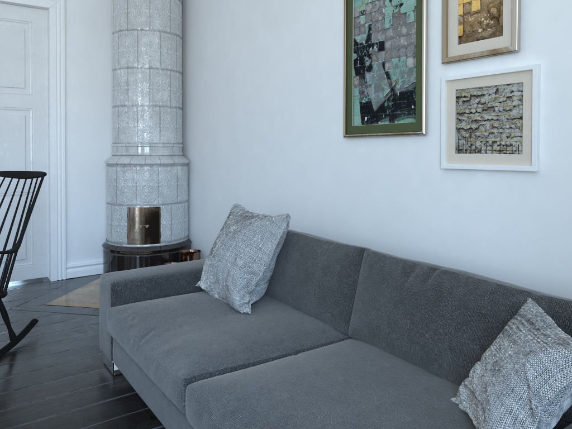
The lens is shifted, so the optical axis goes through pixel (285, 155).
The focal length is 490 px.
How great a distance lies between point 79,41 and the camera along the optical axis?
14.4 feet

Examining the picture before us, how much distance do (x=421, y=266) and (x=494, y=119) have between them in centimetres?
67

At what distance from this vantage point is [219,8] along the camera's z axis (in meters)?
3.95

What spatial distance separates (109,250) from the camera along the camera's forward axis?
4.12 m

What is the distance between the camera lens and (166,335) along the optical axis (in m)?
2.07

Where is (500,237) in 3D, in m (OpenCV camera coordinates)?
(0.87, 0.33, 1.99)

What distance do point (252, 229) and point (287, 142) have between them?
0.87 metres

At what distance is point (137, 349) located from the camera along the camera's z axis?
80.8 inches

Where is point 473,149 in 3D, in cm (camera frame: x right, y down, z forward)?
(79, -2, 208)

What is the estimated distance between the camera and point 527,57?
1893mm

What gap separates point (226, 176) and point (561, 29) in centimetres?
264

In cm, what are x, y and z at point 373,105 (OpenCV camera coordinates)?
(46, -26, 256)

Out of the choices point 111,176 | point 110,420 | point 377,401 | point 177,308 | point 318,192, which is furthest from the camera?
point 111,176

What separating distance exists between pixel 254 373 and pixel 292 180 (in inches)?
62.8

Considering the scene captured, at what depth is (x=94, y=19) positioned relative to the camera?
445 cm

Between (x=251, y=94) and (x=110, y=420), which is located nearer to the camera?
(x=110, y=420)

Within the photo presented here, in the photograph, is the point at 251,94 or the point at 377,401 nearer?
the point at 377,401

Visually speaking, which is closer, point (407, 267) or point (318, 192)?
point (407, 267)

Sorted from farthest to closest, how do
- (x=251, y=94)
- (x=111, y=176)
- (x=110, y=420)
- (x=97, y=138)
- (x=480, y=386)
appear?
1. (x=97, y=138)
2. (x=111, y=176)
3. (x=251, y=94)
4. (x=110, y=420)
5. (x=480, y=386)

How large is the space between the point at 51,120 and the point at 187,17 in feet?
4.89

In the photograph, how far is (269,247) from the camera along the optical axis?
2412 millimetres

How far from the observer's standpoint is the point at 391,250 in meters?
2.47

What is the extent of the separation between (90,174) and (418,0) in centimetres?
333
